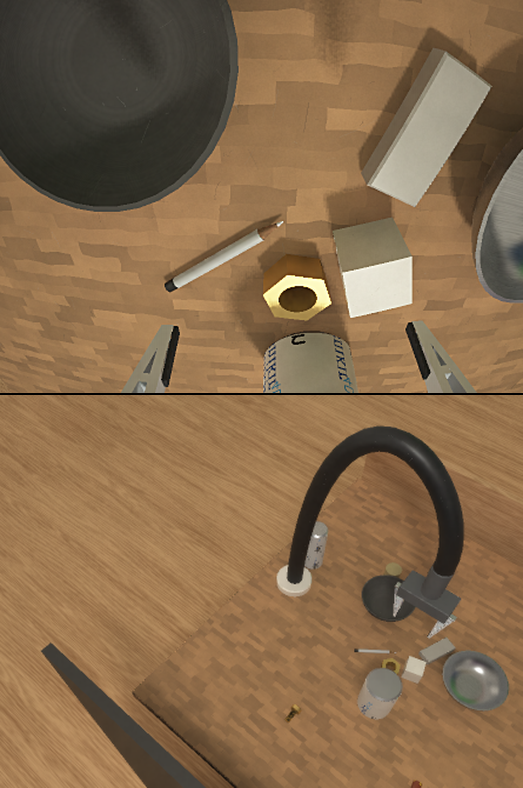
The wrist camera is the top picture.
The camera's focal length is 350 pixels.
Point the gripper at the bowl at 103,65: going by the camera picture, up or down?
=> up
Is the nut sitting left or right of the fingertips?
=> right
Does the ray from the fingers go within 0.8 inches of the cube at 374,266? Answer yes or no.
=> no
The block at 426,128 is to the right of the end effector, true? Answer yes or no.
=> yes
How far off are the gripper fingertips from the pen, in inches? Leave out the unit.
=> 4.3
Is the bowl at 103,65 positioned to the left or right of the gripper in this frame?
=> left
How far forward must the end effector still travel before its fingertips come level with the block at 426,128, in inches? Leave out the unit.
=> 3.2
how much further does the gripper need to advance to be level with the nut
Report lengths in inches. Leave out the unit.
=> 3.6
